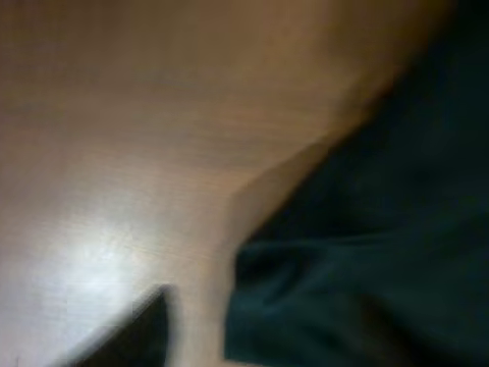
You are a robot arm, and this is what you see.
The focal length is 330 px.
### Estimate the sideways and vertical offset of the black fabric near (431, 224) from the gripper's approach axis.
3.4 inches to the right and 0.8 inches down.

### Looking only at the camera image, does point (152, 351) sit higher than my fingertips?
No.

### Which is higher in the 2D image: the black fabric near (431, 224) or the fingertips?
The black fabric near (431, 224).

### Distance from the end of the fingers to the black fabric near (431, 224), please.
4.5 inches.

